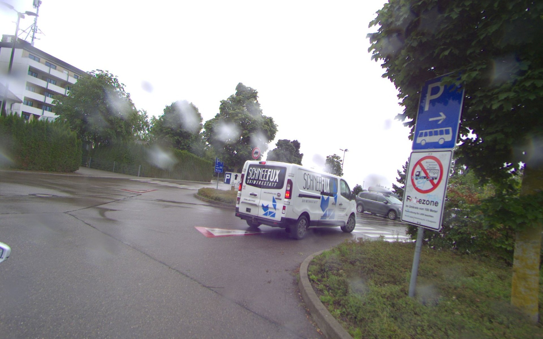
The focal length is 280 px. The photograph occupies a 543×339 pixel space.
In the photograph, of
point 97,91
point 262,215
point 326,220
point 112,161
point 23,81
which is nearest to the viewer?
point 262,215

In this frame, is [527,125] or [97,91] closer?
[527,125]

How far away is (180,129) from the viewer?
39.7 meters

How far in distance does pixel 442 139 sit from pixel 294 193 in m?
4.17

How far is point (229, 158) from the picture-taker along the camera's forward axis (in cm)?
1525

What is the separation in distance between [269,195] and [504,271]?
4.95m

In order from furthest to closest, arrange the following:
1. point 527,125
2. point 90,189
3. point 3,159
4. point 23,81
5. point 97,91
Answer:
point 23,81 → point 97,91 → point 3,159 → point 90,189 → point 527,125

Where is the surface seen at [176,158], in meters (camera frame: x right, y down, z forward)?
(-10.49, -1.94, 30.43)

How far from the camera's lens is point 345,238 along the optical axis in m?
8.91

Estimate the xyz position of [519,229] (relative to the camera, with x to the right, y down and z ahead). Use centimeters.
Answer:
(279, 57, 316)

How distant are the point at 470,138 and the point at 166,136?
39443 millimetres

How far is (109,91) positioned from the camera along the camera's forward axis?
957 inches

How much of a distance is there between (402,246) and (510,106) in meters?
4.93

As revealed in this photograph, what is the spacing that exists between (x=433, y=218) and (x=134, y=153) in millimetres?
26095

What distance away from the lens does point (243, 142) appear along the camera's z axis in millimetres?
15950

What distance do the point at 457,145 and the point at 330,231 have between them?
6989 millimetres

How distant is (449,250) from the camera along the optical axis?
654cm

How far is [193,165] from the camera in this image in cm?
3456

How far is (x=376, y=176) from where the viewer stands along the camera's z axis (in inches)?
145

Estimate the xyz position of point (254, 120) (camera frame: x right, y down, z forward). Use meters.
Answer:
(-0.94, -2.87, 14.56)

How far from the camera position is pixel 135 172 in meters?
24.8

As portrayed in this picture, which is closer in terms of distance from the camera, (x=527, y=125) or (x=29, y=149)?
(x=527, y=125)

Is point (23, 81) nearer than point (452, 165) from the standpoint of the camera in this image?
No
